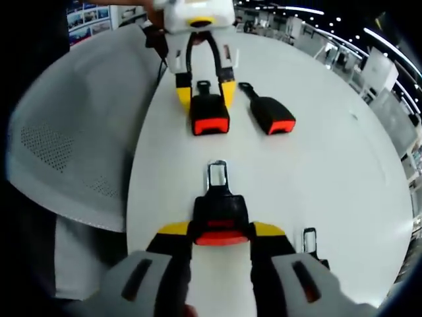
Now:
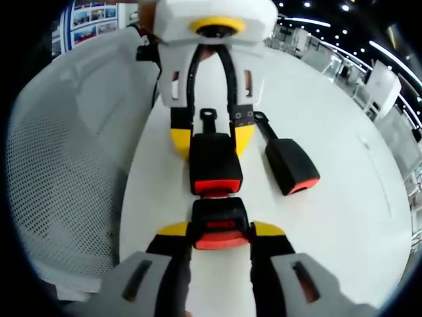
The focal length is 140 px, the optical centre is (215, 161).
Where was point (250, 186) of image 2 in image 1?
[238, 131]
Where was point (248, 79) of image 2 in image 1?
[227, 51]
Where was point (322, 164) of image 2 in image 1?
[303, 120]
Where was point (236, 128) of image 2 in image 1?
[222, 84]
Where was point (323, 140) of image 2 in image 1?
[305, 104]
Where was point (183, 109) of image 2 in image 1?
[184, 74]
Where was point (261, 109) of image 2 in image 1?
[247, 81]
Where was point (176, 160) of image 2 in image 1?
[180, 116]
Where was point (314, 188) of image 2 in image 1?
[293, 133]
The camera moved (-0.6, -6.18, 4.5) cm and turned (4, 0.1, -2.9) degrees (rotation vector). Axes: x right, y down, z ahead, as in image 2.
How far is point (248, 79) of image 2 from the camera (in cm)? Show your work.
In image 1: (227, 51)
Lens distortion: too large to triangulate
Depth by eye ≈ 11.4 cm
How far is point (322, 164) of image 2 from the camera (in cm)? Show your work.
In image 1: (303, 120)
Lens distortion: too large to triangulate
Depth by eye ≈ 18.6 cm
